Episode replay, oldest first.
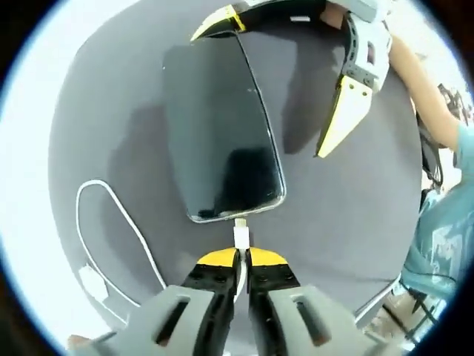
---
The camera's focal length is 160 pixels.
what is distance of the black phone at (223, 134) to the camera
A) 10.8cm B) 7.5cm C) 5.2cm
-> A)
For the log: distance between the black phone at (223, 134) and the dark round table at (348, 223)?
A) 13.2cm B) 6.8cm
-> A)
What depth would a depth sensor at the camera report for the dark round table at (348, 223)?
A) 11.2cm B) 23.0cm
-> A)
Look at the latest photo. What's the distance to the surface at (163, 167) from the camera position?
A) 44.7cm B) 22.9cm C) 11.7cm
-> C)
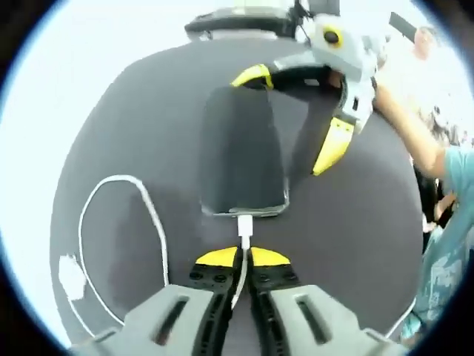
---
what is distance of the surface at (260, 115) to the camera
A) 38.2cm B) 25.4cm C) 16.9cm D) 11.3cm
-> C)
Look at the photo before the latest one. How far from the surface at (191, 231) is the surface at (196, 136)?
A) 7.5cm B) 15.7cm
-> A)
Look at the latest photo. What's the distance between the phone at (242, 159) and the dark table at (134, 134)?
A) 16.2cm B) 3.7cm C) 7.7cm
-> A)
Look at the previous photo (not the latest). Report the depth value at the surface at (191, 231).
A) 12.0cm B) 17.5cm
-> A)
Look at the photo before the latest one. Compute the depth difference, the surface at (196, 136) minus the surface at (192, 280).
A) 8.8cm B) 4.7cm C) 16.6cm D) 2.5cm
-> B)
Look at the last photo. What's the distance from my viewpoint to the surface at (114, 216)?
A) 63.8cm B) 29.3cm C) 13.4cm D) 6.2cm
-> C)
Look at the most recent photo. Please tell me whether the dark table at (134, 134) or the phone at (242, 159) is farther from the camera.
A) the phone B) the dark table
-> B)
